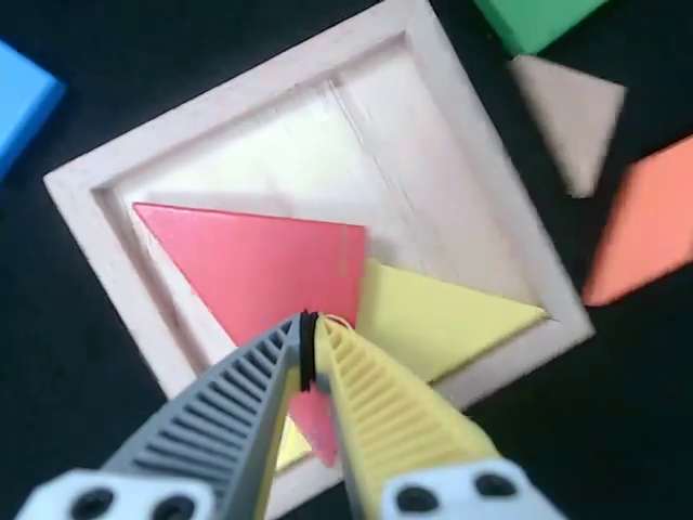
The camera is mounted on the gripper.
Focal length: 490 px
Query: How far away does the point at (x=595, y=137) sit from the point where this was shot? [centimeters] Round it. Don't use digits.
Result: Sixteen centimetres
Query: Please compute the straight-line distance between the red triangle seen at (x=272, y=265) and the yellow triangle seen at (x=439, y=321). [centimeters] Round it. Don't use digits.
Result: Six centimetres
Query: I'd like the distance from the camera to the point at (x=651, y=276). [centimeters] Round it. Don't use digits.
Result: Sixteen centimetres
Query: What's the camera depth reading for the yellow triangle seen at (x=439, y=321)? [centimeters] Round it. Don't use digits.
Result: Sixteen centimetres
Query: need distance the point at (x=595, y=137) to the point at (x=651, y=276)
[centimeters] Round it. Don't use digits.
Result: Five centimetres
